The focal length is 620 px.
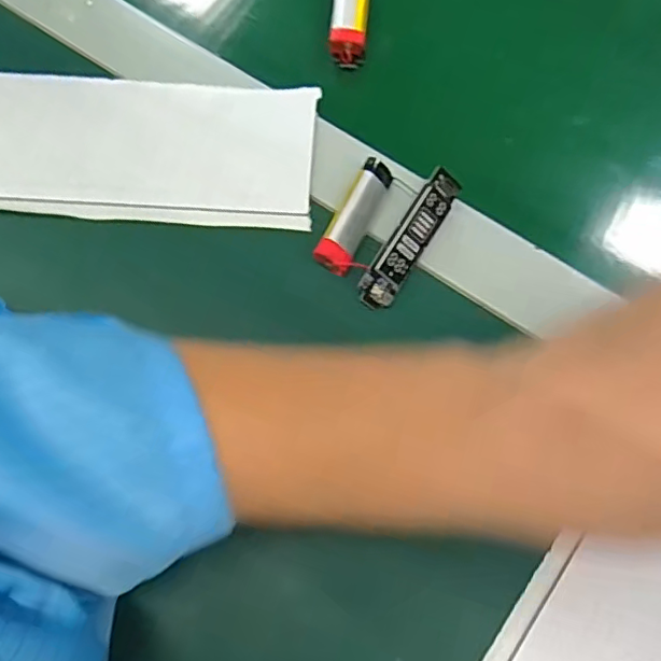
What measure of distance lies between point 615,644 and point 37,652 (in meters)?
0.19

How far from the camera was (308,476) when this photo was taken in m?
0.17

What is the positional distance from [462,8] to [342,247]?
48.8cm

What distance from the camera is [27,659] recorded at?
0.15 metres

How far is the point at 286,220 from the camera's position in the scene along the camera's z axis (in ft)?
0.94

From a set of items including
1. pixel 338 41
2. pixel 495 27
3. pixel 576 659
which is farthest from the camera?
pixel 495 27

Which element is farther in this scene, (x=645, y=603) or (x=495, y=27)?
(x=495, y=27)

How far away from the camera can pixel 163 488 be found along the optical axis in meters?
0.17

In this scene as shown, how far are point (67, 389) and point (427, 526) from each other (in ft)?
0.37

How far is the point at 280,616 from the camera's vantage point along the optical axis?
0.23 m

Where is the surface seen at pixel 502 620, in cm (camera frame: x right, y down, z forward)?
(6.4, 10.8, 23.0)

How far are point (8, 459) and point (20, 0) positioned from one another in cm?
28.1

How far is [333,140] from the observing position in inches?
11.66

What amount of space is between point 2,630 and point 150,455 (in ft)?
0.17

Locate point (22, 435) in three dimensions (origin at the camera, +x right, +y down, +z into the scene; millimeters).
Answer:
(-79, 27, 158)

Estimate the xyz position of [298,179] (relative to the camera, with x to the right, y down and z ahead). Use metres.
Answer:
(-0.015, -0.071, 0.290)

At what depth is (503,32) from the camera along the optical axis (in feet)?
2.09

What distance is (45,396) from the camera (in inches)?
6.51

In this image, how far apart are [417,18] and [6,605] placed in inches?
25.27

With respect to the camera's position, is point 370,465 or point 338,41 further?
point 338,41

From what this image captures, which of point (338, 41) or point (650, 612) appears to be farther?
point (338, 41)

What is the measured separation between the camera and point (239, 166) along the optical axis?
0.29 metres

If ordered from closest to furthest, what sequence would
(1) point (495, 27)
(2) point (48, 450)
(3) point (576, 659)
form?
(2) point (48, 450) < (3) point (576, 659) < (1) point (495, 27)
